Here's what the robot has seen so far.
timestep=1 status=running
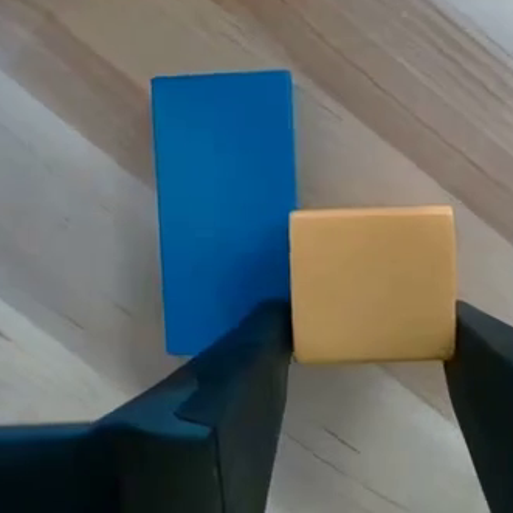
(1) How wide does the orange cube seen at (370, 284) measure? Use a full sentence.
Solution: The real-world width of the orange cube seen at (370, 284) is close to 1.2 inches.
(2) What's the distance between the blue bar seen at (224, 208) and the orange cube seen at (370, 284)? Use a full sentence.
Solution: Measured in 3D, the distance from the blue bar seen at (224, 208) to the orange cube seen at (370, 284) is 1.4 inches.
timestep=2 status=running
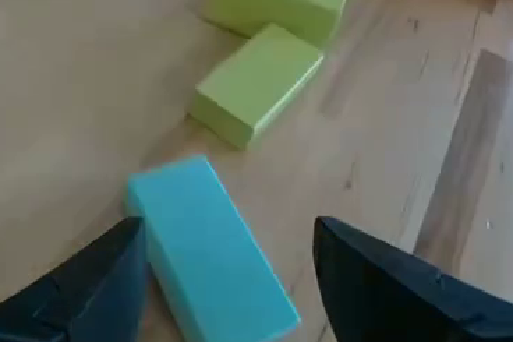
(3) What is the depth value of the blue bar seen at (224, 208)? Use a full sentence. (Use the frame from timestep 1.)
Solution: The photo places the blue bar seen at (224, 208) at a depth of 4.1 inches.
